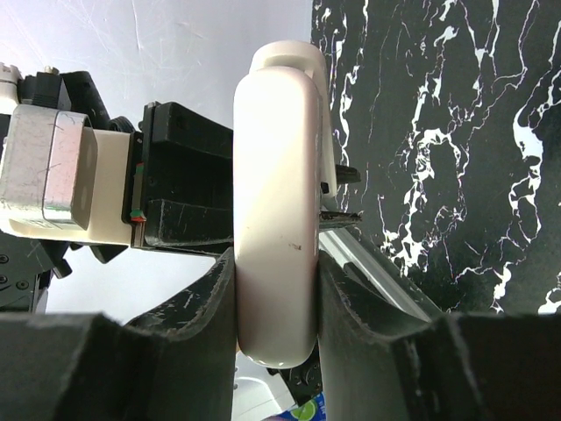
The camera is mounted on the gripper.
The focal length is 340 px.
Question: Tell me the depth offset from the cover at (275, 202) to the spot at (93, 70). Reply in plain English.
Answer: 0.311 m more distance.

Question: Please tell me the depth of the spot at (240, 15) as seen from the camera. Reply in plain English.
Answer: About 0.445 m.

Question: Checking: how far is the spot at (504, 207) from my camera right now? Reply in plain English.
Answer: Approximately 0.244 m.

Question: Estimate how far from the lens the spot at (355, 237) is. Reply in plain English.
Answer: Estimated at 0.462 m.

Question: Estimate the camera's range to the spot at (324, 270). Reply in plain English.
Answer: Close to 0.116 m.

